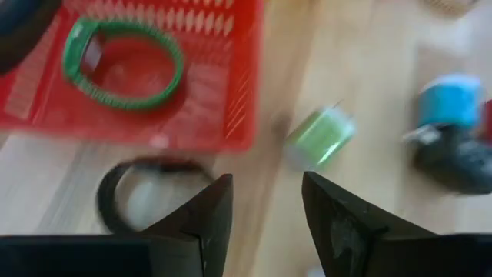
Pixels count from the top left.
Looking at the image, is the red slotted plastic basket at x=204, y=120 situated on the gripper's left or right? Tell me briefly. Left.
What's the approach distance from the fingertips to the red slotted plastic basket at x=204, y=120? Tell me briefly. It's 7.2 cm.
